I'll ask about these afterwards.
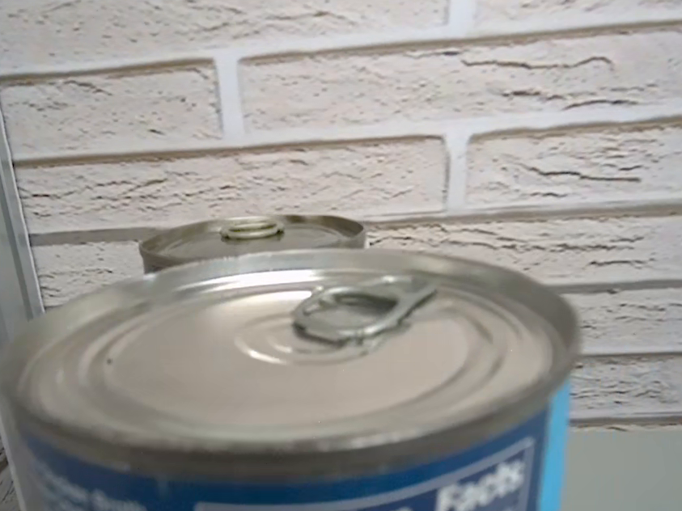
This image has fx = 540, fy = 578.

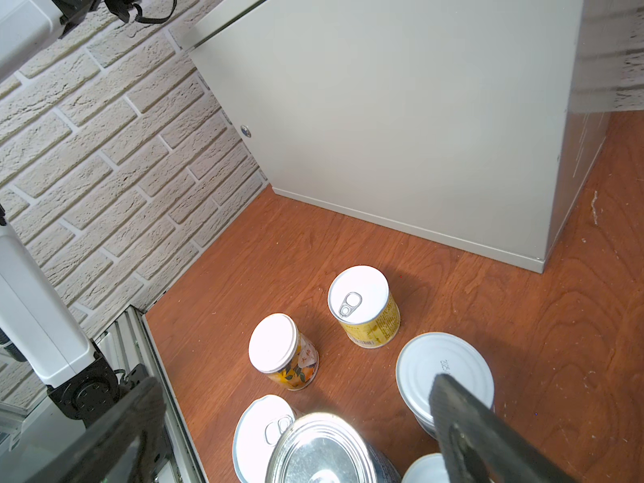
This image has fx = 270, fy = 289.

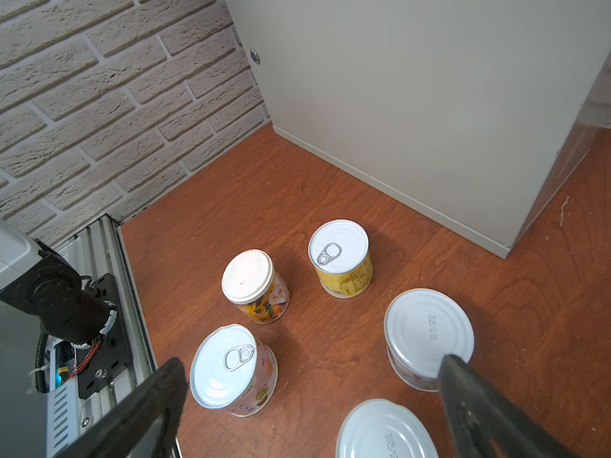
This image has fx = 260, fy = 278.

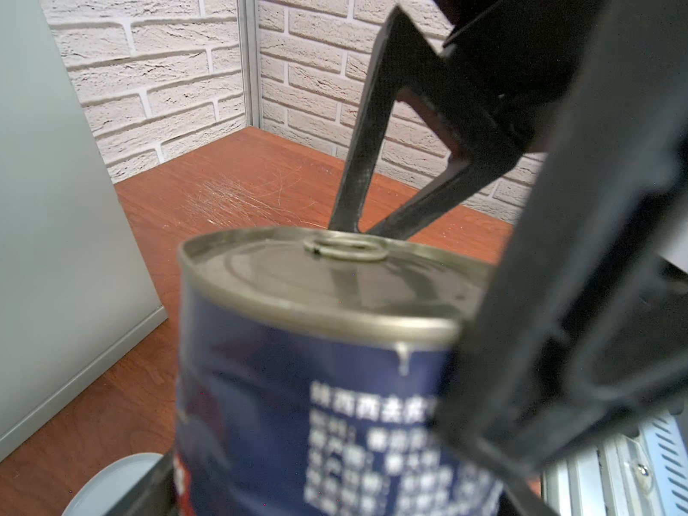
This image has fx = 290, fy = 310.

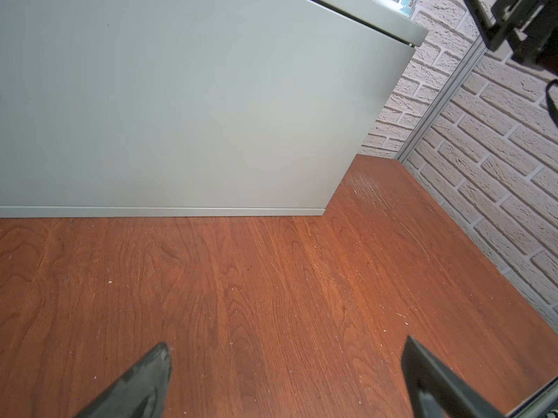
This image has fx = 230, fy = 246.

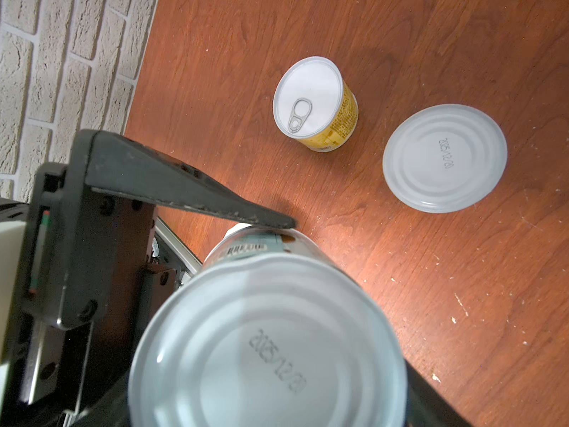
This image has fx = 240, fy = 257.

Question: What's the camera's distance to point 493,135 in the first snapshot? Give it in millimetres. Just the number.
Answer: 360

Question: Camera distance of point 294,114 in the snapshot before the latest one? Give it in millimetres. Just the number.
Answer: 355

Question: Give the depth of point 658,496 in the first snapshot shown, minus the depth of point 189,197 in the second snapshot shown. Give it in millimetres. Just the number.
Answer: -455

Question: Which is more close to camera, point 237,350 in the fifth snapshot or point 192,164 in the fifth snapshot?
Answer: point 237,350 in the fifth snapshot

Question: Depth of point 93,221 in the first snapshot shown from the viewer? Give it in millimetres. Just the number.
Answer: 369

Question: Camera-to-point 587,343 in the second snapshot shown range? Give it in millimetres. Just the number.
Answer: 279

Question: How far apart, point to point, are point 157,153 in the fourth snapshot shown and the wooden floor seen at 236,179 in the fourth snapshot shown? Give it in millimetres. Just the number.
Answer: 183

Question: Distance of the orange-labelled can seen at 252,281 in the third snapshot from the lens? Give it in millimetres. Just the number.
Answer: 306

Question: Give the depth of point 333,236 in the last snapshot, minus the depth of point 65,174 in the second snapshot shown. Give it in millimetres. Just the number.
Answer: -202

